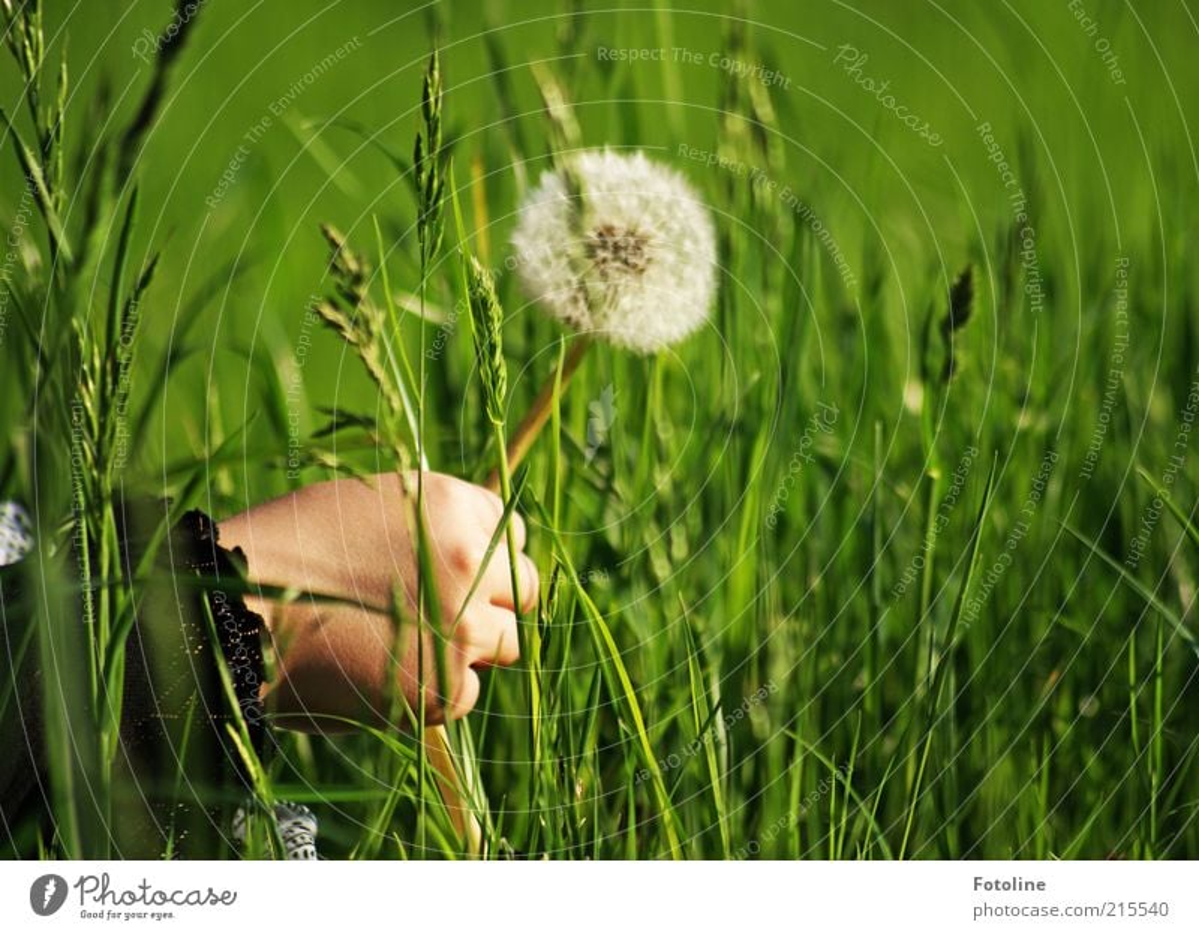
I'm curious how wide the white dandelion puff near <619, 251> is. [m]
0.046 m
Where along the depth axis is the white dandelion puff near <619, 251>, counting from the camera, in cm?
44.5 cm
